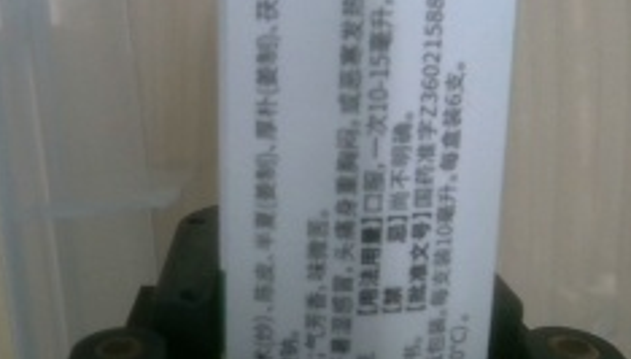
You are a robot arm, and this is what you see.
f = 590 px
range to pixel x=597, y=139:
20 cm
the printed carton @ x=365, y=198 distance from viewpoint:
7 cm
pixel x=446, y=268 z distance from camera:
7 cm
